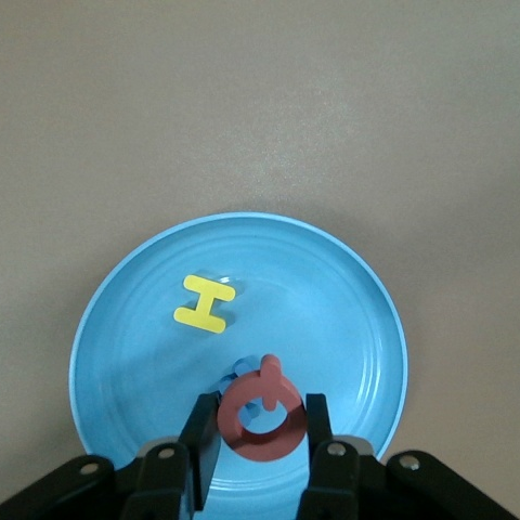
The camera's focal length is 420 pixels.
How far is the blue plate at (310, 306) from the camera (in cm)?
24.2
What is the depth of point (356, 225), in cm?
27.1
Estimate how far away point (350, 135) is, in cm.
26.5
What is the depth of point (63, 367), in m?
0.26
